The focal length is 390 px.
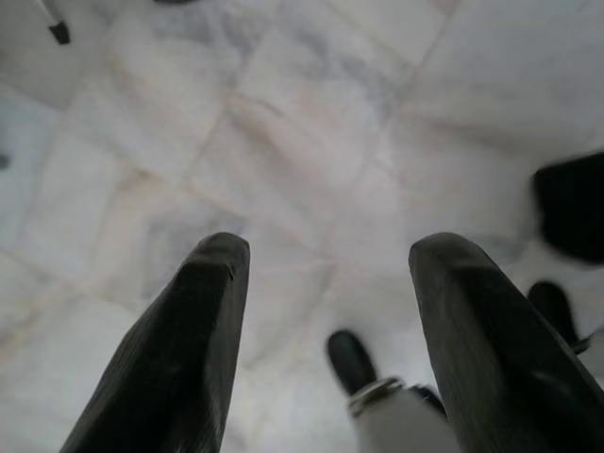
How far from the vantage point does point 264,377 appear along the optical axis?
66.3 centimetres

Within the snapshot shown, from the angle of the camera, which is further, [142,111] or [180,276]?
[142,111]

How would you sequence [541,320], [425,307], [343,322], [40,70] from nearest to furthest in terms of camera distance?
[541,320], [425,307], [343,322], [40,70]

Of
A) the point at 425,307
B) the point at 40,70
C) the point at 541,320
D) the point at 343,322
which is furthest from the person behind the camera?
the point at 40,70

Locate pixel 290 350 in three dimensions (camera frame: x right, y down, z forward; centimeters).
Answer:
(-2.8, 21.9, 66.3)

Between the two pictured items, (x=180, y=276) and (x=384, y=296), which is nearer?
(x=180, y=276)

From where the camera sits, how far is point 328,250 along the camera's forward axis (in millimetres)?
672

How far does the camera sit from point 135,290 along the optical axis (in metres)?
0.69

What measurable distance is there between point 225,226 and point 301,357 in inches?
10.58

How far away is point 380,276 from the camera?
0.67m

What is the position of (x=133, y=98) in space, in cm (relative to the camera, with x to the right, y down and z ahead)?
(-33.0, -24.3, 71.9)

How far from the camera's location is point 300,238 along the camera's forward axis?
0.68 m

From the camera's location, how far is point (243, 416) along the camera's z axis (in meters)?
0.66

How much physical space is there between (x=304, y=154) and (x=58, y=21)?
1.953 feet

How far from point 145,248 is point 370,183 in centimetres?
42.4

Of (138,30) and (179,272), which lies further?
(138,30)

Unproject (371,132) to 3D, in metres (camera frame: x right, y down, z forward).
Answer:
(0.118, -0.168, 0.684)

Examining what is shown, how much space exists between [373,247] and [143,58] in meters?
0.57

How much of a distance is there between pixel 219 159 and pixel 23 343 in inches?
19.53

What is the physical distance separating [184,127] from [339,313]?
1.444 ft

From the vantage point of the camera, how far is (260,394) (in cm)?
66.2

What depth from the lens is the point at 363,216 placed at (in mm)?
675

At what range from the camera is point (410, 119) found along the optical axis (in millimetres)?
687
